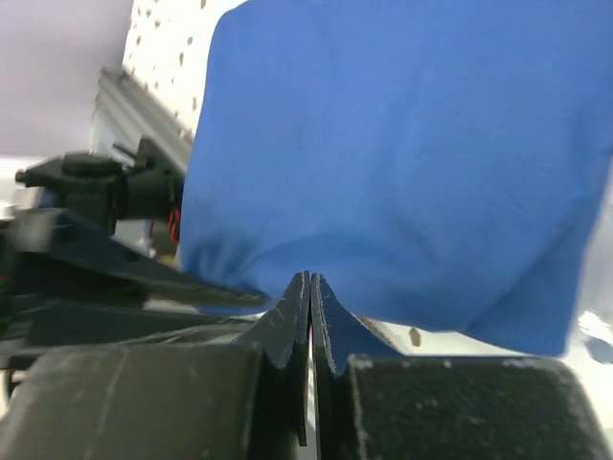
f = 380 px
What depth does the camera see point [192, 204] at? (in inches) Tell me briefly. The camera sees point [192, 204] at a depth of 12.0 inches.
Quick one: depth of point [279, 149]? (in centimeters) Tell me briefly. The distance between the lens and point [279, 149] is 27.1 centimeters.
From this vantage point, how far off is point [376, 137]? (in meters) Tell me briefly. The distance from the camera to point [376, 137] is 0.220 meters.
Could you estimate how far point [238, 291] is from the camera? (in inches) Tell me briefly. The camera sees point [238, 291] at a depth of 9.0 inches.
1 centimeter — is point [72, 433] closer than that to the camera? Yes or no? no
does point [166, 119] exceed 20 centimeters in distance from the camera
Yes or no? yes
